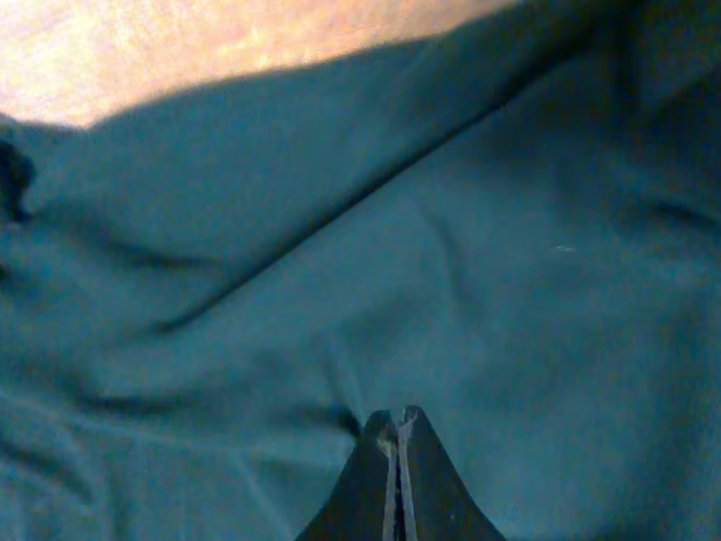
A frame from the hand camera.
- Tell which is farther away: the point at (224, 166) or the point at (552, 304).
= point at (224, 166)
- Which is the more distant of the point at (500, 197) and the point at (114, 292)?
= point at (114, 292)
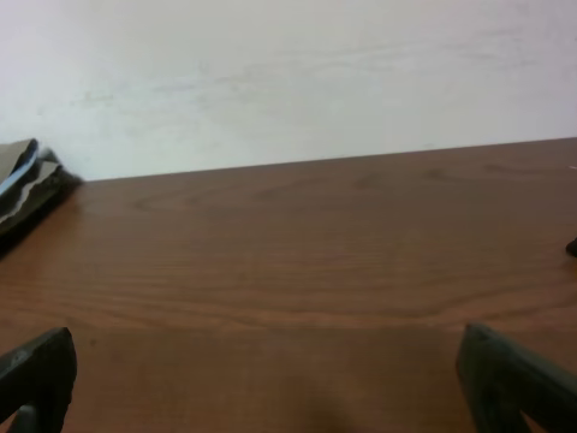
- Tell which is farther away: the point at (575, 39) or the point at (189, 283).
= point at (575, 39)
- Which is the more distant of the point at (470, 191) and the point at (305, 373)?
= point at (470, 191)
